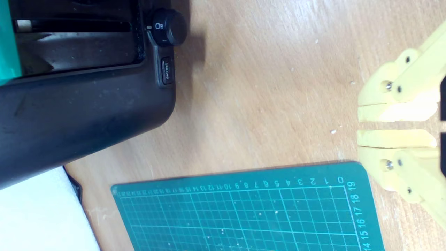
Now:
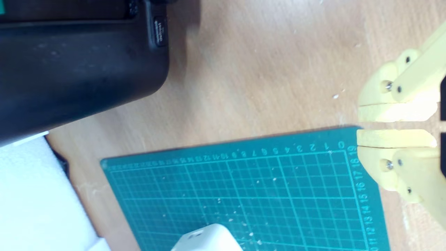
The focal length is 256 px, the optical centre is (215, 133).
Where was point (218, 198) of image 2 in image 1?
[221, 229]
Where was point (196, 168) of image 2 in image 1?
[201, 197]
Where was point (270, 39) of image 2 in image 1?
[269, 76]
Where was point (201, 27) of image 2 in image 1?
[206, 63]
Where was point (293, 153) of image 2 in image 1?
[294, 186]
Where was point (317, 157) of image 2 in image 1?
[317, 192]
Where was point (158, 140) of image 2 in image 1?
[165, 168]
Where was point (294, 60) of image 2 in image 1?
[292, 96]
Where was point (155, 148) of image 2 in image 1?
[162, 176]
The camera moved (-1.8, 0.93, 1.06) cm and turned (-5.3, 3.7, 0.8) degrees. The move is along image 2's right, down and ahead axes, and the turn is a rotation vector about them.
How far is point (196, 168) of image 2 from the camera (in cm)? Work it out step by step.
In image 1: (201, 197)
Lens distortion: small
Corrected for the turn = (201, 197) rotated by (5.3, -3.7, -0.8) degrees = (185, 173)
Parallax in x = 185 − 196 = -11 px
Pixels from centre = 185 − 215 = -30 px
Depth = (focal length × move right − pixels from centre × move ahead) ÷ parallax = (256 × (-1.8) − (-30) × 1.06) ÷ (-11) = (-460.8 − (-31.8)) ÷ (-11) = -429 ÷ (-11) = 39.0 cm
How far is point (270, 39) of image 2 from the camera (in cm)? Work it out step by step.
In image 1: (269, 76)
Lens distortion: small
Corrected for the turn = (269, 76) rotated by (5.3, -3.7, -0.8) degrees = (252, 51)
Parallax in x = 252 − 270 = -18 px
Pixels from centre = 252 − 215 = 37 px
Depth = (focal length × move right − pixels from centre × move ahead) ÷ parallax = (256 × (-1.8) − 37 × 1.06) ÷ (-18) = (-460.8 − 39.22) ÷ (-18) = -500.02 ÷ (-18) = 27.8 cm
